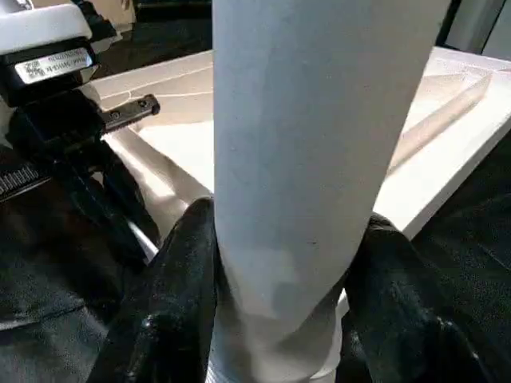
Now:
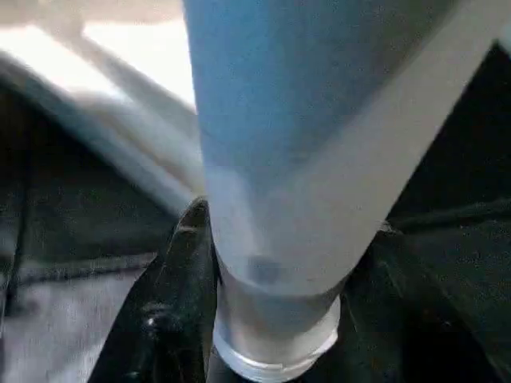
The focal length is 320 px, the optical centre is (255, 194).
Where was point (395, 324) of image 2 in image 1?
on the gripper
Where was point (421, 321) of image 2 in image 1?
on the gripper
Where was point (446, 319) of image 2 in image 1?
on the gripper
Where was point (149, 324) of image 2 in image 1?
on the gripper
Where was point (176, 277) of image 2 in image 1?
on the gripper
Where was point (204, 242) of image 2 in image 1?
on the gripper
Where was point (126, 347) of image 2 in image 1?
on the gripper
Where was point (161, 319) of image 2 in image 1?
on the gripper
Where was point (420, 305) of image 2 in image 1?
on the gripper
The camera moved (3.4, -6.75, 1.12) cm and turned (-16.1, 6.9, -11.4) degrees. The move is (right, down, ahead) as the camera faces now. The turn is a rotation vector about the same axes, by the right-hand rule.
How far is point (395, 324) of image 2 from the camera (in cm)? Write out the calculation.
Same point in image 1: it moves with the camera, so can't triangulate
Depth by eye ≈ 7.0 cm
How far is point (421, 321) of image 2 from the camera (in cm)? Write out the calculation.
Same point in image 1: it moves with the camera, so can't triangulate
Depth by eye ≈ 6.4 cm
